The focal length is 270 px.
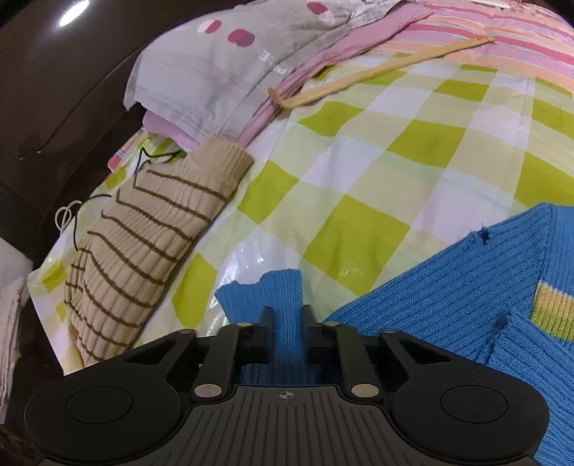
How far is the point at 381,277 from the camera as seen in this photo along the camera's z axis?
0.504ft

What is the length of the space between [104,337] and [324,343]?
22.9cm

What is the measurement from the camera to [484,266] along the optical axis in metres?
0.11

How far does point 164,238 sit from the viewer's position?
0.758 ft

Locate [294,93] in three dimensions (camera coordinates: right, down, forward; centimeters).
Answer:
(0.8, -20.8, 31.7)

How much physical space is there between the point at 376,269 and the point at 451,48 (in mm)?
412

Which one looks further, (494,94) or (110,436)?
(494,94)

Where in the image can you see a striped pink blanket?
[502, 25]

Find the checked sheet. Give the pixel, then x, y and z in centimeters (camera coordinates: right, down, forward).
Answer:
(358, 172), at (5.6, -5.9, 20.0)

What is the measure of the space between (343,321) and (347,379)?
0.08m

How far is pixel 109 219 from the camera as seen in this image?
282 mm

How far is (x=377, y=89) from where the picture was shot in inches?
10.27

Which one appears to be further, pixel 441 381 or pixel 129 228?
pixel 129 228

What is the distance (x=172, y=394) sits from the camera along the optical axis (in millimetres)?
52

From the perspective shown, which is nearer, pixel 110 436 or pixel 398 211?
pixel 110 436

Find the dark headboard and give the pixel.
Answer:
[53,89]

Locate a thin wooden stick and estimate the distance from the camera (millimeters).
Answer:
(377, 72), 283 millimeters

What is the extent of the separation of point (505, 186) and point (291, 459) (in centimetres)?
19.7

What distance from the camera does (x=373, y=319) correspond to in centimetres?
12.8

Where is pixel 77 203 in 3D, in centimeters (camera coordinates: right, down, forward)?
(-51.8, -11.0, 50.4)

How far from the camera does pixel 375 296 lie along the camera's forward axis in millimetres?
133
